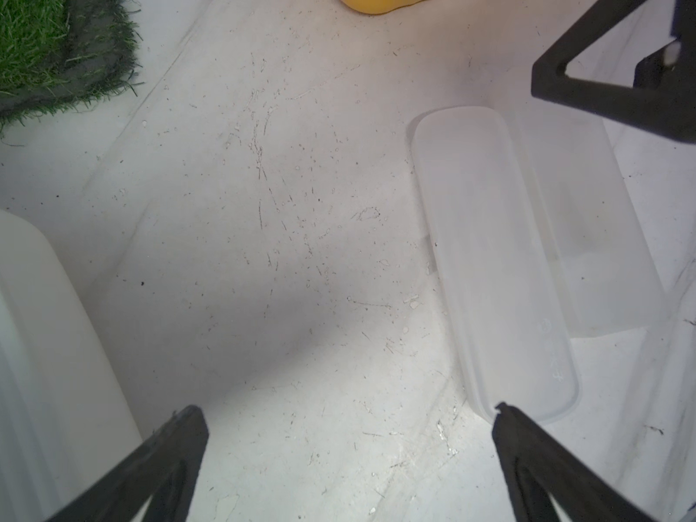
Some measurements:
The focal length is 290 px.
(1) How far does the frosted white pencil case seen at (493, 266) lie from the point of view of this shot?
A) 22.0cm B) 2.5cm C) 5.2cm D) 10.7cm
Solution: A)
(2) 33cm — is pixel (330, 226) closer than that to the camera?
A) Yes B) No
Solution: A)
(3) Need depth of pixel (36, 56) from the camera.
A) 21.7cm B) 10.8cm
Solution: A)
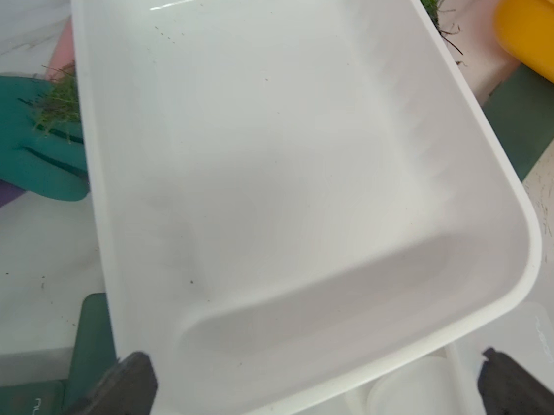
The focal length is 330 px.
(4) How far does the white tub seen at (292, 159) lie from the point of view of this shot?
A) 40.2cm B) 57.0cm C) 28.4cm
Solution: C)
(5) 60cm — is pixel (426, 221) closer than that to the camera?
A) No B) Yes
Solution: B)
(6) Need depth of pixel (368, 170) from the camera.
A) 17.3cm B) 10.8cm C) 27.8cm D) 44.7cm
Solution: C)
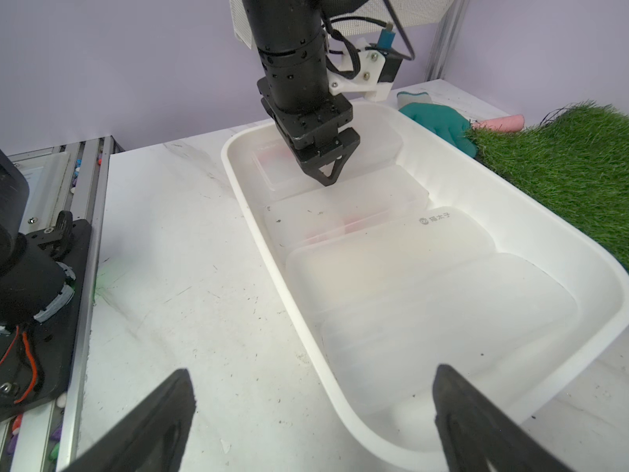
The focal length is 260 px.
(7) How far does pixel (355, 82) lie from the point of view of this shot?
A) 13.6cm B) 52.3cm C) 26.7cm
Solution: C)
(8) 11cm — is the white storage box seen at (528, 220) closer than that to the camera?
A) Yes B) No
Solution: B)
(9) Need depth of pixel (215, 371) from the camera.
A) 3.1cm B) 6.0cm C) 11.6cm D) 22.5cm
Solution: D)
